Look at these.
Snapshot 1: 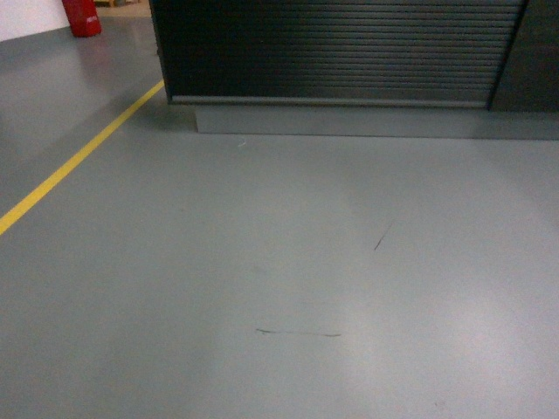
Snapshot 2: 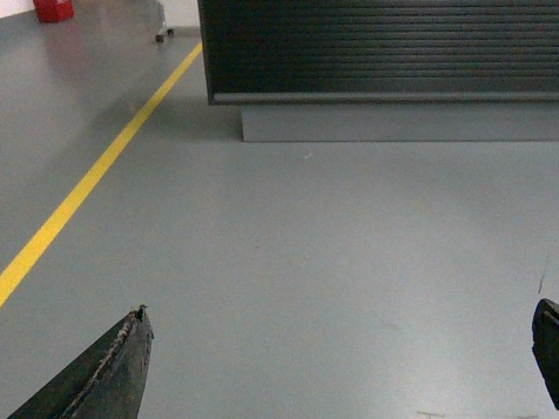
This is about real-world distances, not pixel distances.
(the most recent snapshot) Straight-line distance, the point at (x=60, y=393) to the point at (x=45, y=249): 1161 mm.
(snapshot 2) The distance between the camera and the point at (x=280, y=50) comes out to 1384 mm.
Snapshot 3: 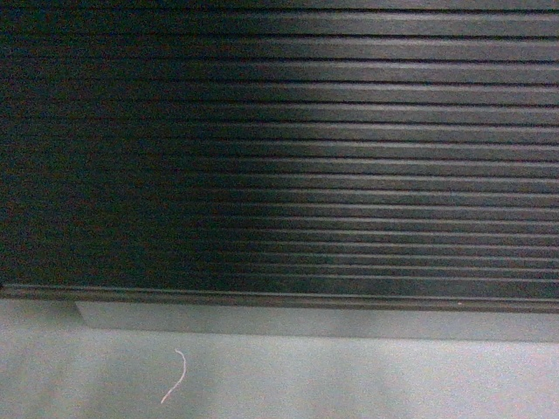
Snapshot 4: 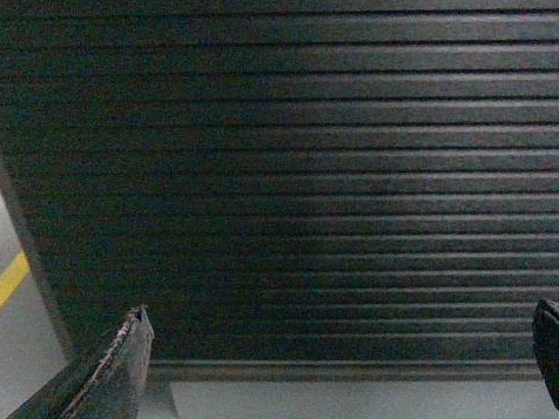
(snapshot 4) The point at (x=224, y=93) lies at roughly 397 mm from the camera.
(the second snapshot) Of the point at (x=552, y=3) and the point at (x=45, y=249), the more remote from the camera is the point at (x=552, y=3).
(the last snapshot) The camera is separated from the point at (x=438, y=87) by 386 mm.
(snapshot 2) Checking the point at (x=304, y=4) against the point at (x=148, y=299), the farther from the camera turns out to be the point at (x=304, y=4).
